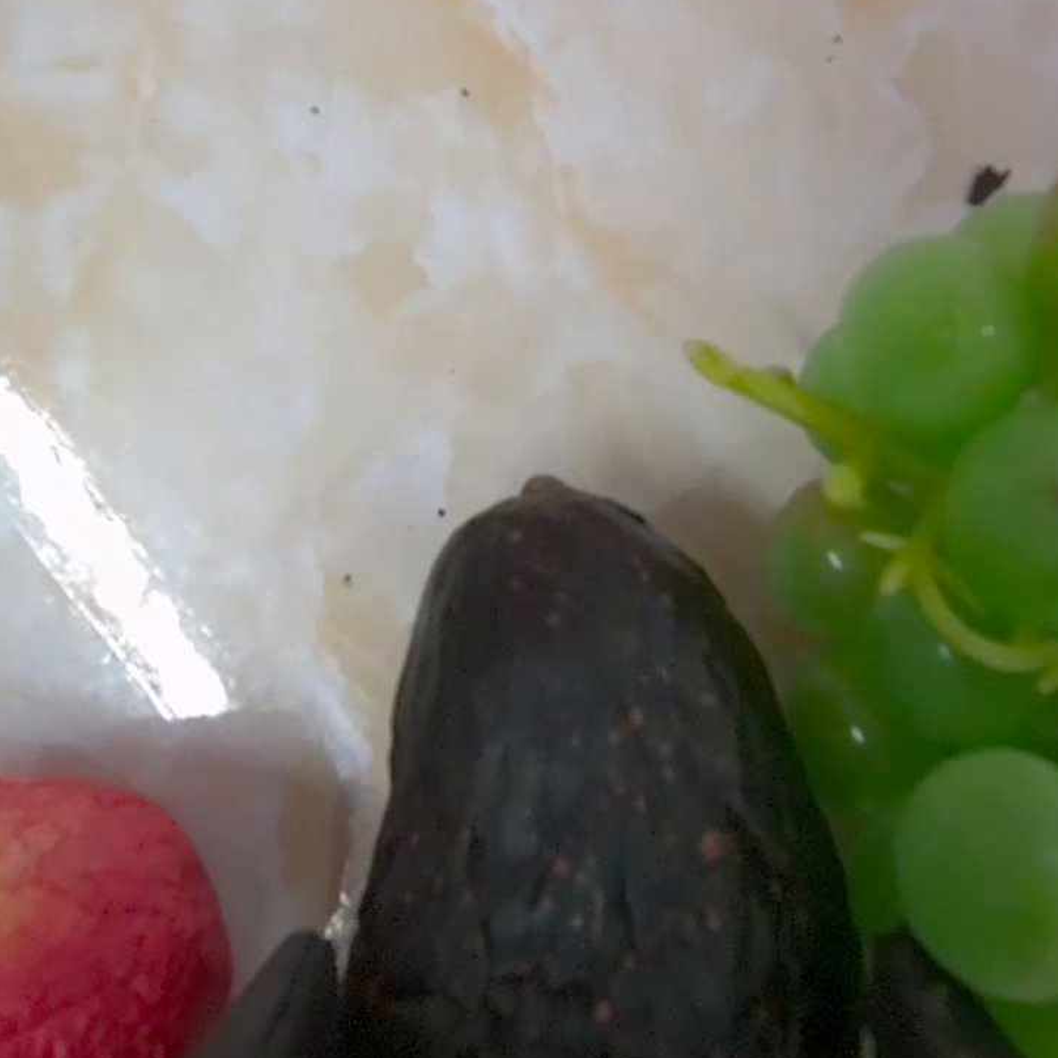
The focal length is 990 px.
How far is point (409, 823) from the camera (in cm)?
9.5
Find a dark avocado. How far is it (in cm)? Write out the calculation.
Location: (602, 980)
Opposite edges: (367, 885), (846, 905)
Span in the image = √((846 − 367)² + (905 − 885)²) = 479 px
Physical span ≈ 4.5 cm
Depth = focal length × physical span / span in the image = 990 × 4.5 / 479 = 9.3 cm
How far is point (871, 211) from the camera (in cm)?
13.8
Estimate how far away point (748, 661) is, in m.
0.10
